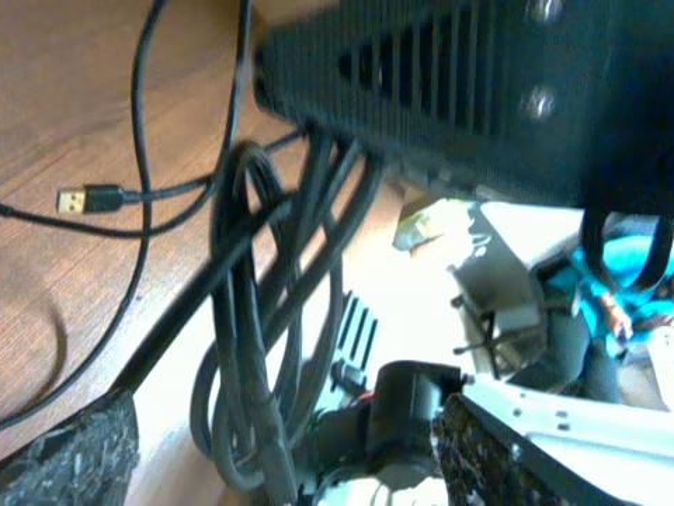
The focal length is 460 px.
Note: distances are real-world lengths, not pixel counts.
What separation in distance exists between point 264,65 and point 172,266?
351 millimetres

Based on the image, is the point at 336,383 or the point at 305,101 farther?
the point at 336,383

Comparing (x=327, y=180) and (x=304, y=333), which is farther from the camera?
(x=304, y=333)

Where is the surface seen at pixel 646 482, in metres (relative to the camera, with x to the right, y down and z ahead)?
(0.200, 0.149, 0.312)

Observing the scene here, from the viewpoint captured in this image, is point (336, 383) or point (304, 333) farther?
point (304, 333)

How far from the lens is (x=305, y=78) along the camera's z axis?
0.098 meters

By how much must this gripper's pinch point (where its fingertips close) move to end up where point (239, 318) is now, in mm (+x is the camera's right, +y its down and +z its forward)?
(-15, -17, 19)

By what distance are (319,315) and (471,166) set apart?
1.457 feet

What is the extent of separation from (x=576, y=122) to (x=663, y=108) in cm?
1.6

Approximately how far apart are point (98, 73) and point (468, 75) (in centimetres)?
45.3

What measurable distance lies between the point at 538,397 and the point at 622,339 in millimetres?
2391

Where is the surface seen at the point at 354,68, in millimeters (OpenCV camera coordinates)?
(4, -40, 100)

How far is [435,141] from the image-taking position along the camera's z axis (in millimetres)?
107

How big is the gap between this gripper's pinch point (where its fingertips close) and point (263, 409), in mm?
26

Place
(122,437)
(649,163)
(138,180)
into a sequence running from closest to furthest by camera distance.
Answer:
(122,437) < (649,163) < (138,180)

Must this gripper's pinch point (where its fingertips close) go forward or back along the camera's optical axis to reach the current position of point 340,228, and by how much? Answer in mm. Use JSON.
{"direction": "forward", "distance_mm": 25}

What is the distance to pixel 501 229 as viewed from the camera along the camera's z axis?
2.826 meters

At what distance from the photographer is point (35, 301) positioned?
0.312 meters

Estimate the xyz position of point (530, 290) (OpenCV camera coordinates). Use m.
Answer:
(1.125, 0.219, 2.776)

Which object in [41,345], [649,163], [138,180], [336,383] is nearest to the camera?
[649,163]

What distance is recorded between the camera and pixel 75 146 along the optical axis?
0.387m

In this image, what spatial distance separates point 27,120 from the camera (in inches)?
14.27

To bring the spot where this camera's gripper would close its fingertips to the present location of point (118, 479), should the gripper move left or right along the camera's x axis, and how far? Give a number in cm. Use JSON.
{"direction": "left", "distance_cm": 3.1}

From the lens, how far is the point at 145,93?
1.565ft

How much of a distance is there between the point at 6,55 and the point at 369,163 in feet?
1.388

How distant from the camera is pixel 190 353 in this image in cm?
39.1

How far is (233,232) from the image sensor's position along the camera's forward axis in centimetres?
11.4
